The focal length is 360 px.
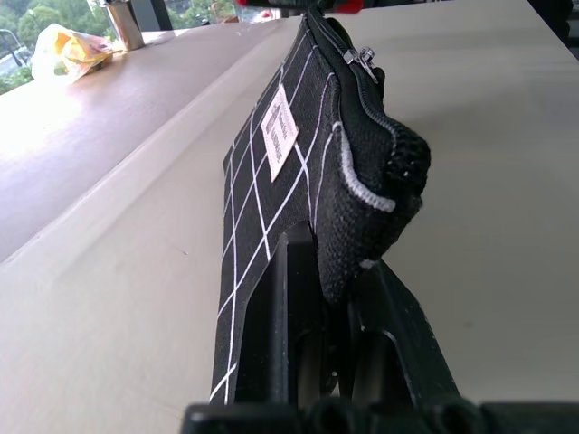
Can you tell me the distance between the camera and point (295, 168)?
132 mm

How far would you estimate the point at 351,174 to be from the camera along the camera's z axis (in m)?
0.07

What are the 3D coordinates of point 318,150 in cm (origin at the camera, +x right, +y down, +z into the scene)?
(0.9, -2.2, 11.2)

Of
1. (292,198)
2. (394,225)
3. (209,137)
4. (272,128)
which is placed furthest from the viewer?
(209,137)

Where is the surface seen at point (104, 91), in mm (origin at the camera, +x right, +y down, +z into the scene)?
(-225, -156, 427)

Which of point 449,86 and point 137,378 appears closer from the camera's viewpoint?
point 137,378

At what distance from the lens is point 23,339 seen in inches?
6.19

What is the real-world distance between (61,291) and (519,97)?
0.34m

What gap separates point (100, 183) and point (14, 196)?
6.7 centimetres

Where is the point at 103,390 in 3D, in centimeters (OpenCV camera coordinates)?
(-7.1, 6.6, 13.4)

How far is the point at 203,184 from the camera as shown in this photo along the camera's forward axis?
0.766 ft

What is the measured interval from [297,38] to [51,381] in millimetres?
185

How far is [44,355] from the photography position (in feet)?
0.49

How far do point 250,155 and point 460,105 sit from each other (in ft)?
0.60

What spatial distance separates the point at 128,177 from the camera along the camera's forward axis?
0.838 ft

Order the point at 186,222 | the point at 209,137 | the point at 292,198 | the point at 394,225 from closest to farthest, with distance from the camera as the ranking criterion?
the point at 394,225
the point at 292,198
the point at 186,222
the point at 209,137

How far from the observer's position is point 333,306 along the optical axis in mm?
67

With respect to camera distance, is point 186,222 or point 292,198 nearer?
point 292,198

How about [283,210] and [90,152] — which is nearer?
[283,210]

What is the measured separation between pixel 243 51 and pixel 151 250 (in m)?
0.38

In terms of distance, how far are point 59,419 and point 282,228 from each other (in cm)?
10.7

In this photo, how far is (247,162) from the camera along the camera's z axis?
7.49 inches

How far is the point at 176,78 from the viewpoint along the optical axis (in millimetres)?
423
